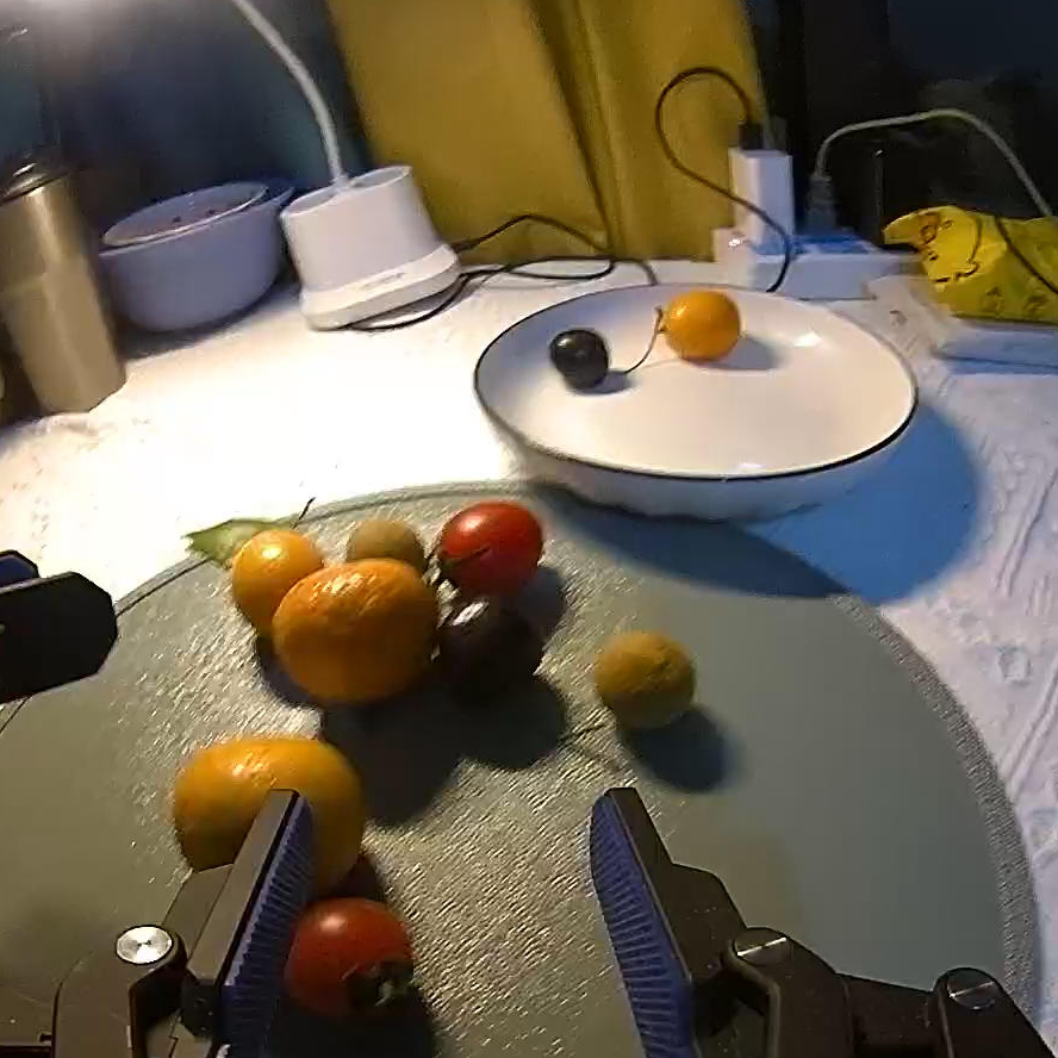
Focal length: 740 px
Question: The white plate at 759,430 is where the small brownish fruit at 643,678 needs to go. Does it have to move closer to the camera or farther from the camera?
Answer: farther

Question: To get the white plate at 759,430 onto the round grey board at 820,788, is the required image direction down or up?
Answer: down

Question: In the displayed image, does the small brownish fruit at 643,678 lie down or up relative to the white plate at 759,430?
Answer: down

